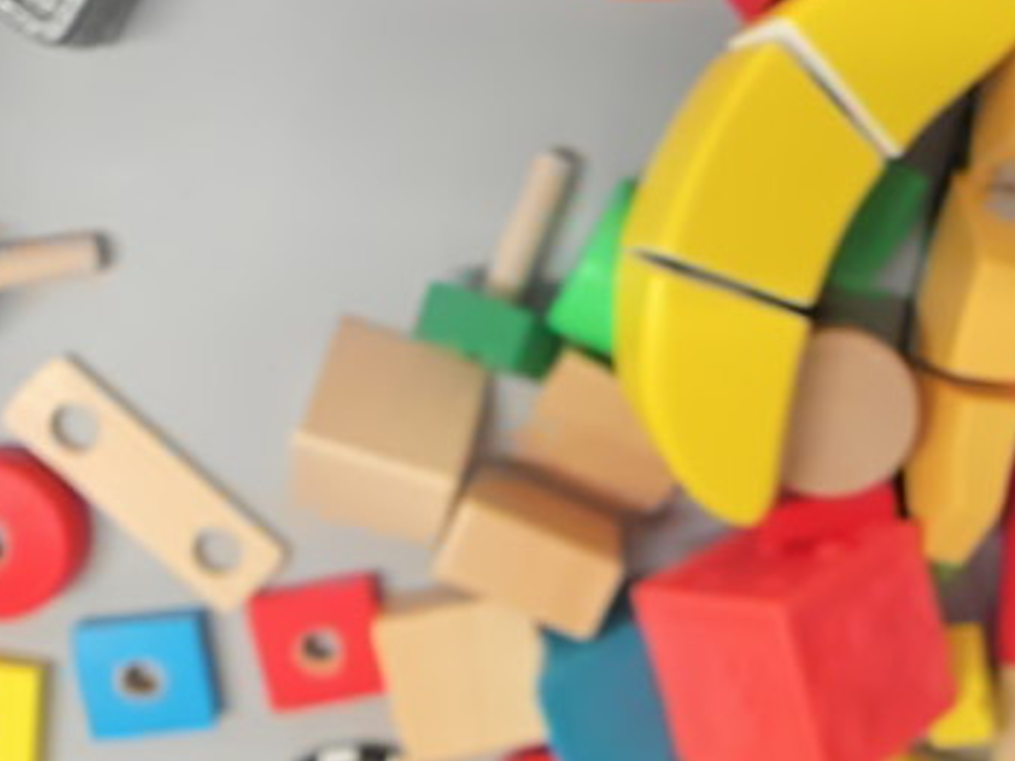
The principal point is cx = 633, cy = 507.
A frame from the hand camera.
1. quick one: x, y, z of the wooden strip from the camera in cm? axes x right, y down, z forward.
[-13.5, -0.8, 41.3]
